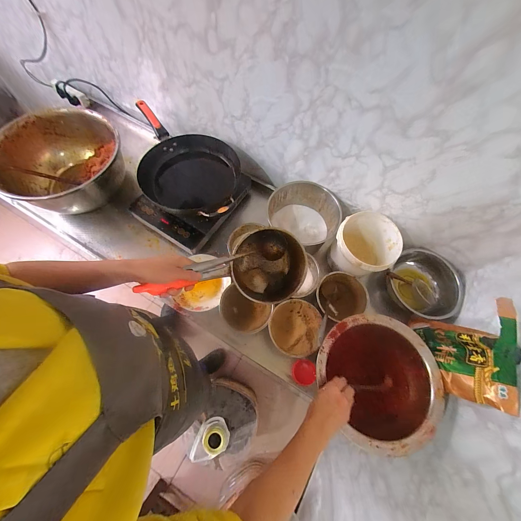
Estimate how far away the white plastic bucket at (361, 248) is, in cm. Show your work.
Edges: (329, 249), (402, 249)
Actual span ≈ 23.5 cm
Span in pixels = 402 - 329 = 73 px
Focal length ≈ 230 px
Distance = focal length · actual span / span in pixels = 230 · 23.5 / 73 = 74.0 cm
